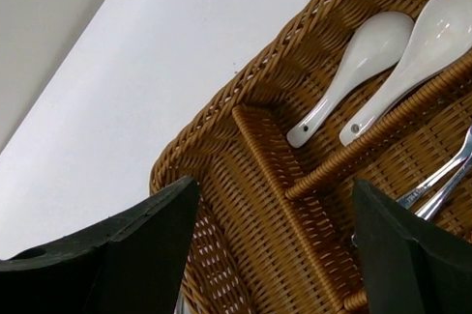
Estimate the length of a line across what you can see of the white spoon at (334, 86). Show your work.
Actual span ≈ 13.5 cm
Opposite edges: (286, 136), (406, 15)
Apparent span = √((406 − 286)² + (136 − 15)²) = 170 px
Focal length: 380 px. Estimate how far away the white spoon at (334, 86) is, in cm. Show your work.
Distance = focal length × actual span / apparent span = 380 × 13.5 / 170 = 30.2 cm
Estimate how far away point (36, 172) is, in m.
0.601
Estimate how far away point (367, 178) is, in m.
0.299
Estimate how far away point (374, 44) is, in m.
0.279
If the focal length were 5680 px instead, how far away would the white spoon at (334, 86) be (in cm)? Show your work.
Distance = focal length × actual span / apparent span = 5680 × 13.5 / 170 = 451.1 cm
